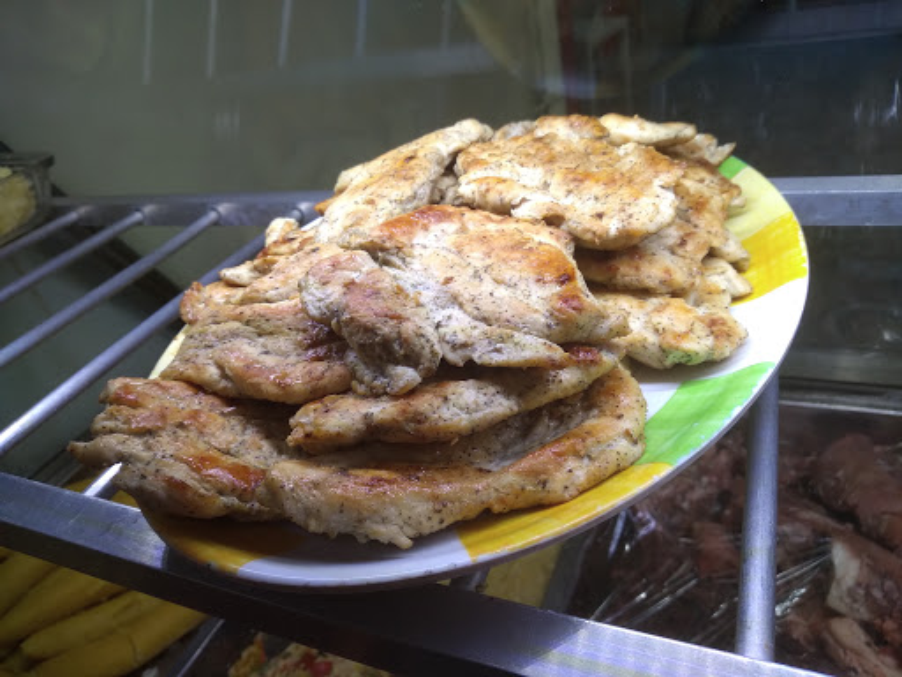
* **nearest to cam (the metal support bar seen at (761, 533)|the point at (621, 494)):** point at (621, 494)
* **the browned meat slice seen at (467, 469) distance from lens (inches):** 13.8
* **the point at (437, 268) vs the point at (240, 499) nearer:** point at (240, 499)
